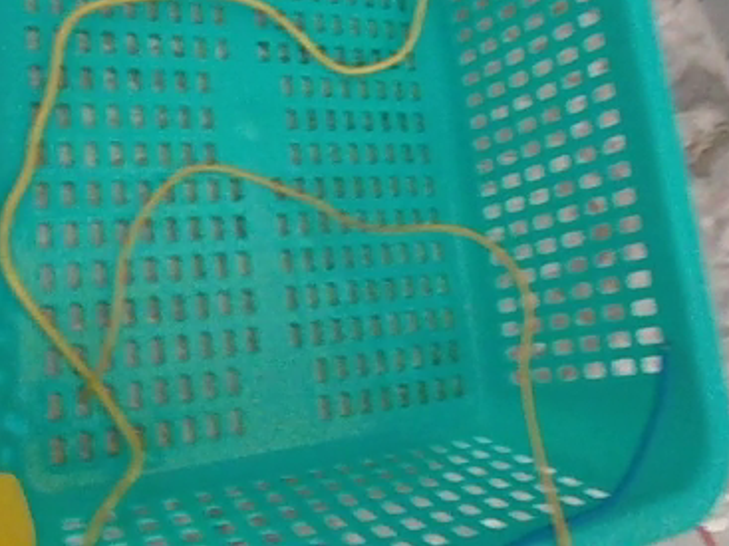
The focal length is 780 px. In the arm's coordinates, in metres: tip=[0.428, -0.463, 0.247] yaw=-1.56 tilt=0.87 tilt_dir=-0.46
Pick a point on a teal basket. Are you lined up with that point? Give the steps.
Teal basket: pixel (310, 374)
Going straight down, the gripper lands at: (134, 482)
Offset right in the image: about 0.064 m
Offset up in the image: about 0.041 m
Image right, in the arm's axes = (cos(yaw), sin(yaw)) = (cos(-1.56), sin(-1.56)) = (0.011, -1.000)
Image up, in the arm's axes = (-sin(yaw), cos(yaw)) = (1.000, 0.011)
Move = offset right * image right + offset up * image up = 0.064 * (0.011, -1.000) + 0.041 * (1.000, 0.011) = (0.042, -0.064) m
Goal = tip + move = (0.428, -0.463) + (0.042, -0.064) = (0.470, -0.527) m
Distance to move = sqrt(0.042^2 + (-0.064)^2) = 0.077 m
Lined up (within 0.02 m)? 0.077 >= 0.02, so no
